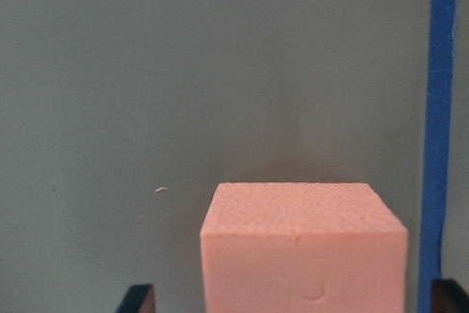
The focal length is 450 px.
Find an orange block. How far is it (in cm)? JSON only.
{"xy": [305, 259], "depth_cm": 12.6}
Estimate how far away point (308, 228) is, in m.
0.128
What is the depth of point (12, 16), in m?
0.181
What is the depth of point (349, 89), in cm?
18.0
